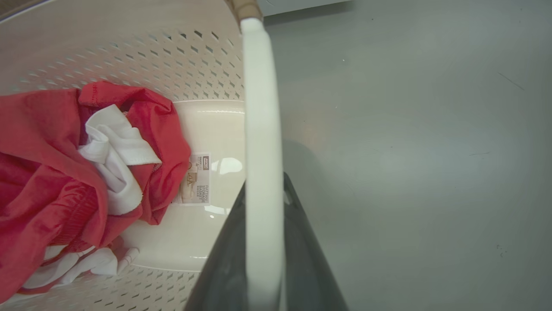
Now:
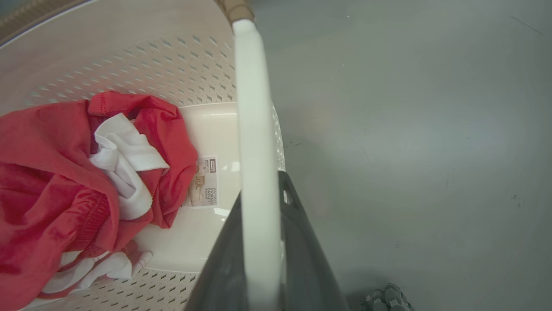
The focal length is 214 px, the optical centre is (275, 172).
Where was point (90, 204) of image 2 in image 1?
moved
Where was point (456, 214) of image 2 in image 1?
out of view
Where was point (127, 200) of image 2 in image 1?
moved
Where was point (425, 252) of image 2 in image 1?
out of view
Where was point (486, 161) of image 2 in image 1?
out of view
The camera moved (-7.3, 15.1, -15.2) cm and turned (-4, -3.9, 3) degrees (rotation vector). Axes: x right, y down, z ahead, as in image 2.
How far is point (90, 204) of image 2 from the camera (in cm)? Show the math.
Same point in image 1: it moved, so can't triangulate
Estimated depth ≈ 16.7 cm
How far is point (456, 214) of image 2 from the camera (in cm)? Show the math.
Same point in image 1: out of view, so can't triangulate
Estimated depth ≈ 29.0 cm
